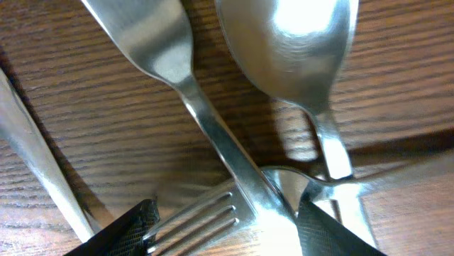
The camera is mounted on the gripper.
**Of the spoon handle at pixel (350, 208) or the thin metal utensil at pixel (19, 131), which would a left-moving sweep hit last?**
the thin metal utensil

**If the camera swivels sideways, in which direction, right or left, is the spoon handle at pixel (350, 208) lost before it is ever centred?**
left

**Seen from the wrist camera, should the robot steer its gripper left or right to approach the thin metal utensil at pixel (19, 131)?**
left

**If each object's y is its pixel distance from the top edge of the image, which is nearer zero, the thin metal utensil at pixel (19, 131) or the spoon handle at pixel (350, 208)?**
the thin metal utensil

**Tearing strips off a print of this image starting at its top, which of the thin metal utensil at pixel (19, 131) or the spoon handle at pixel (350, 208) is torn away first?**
the thin metal utensil

